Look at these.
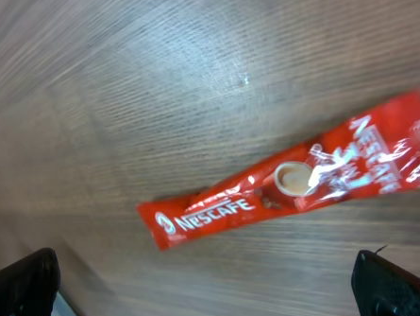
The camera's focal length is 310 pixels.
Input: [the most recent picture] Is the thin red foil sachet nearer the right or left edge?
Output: right
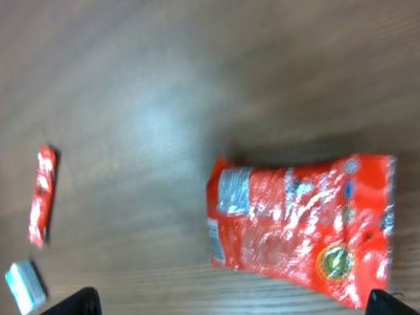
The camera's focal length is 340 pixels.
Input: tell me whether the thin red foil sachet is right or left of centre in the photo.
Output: right
